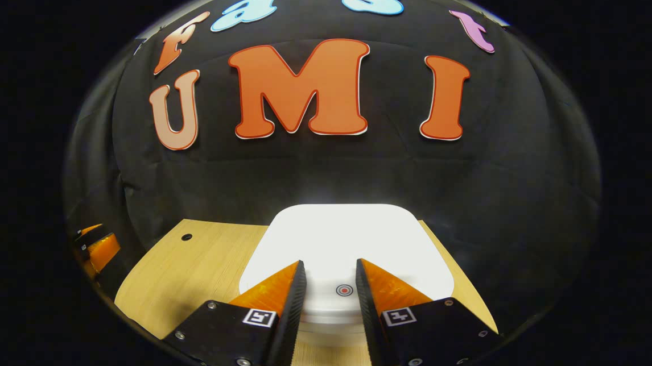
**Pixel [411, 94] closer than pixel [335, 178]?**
yep

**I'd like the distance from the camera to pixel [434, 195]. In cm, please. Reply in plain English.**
The estimated depth of pixel [434, 195] from the camera is 56.5 cm.

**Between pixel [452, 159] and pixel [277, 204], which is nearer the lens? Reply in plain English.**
When pixel [277, 204] and pixel [452, 159] are compared by distance to the camera, the closer is pixel [452, 159].

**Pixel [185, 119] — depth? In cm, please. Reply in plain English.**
Looking through the camera, pixel [185, 119] is about 43.1 cm away.

